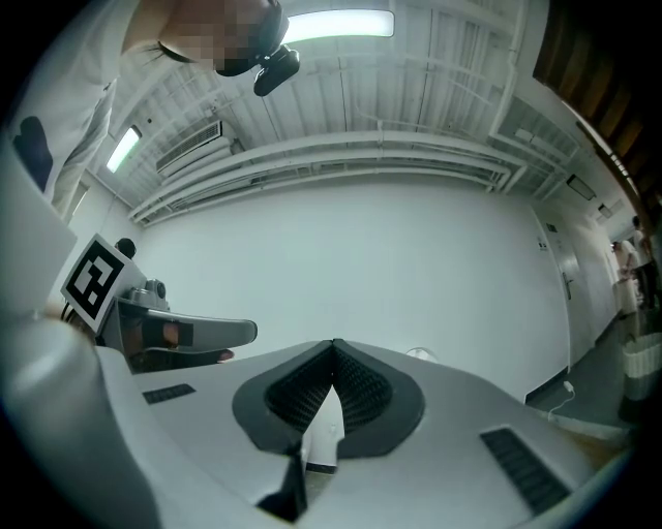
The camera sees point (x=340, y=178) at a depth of 1.55 metres.
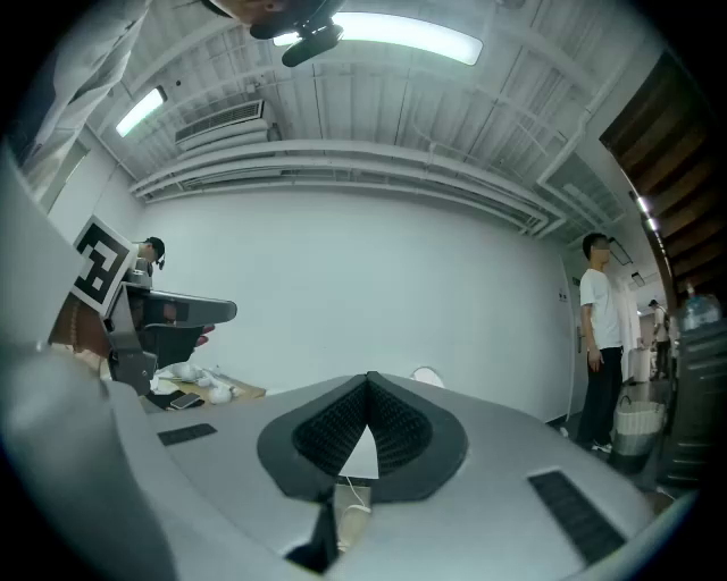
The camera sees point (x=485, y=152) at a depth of 1.16 metres.
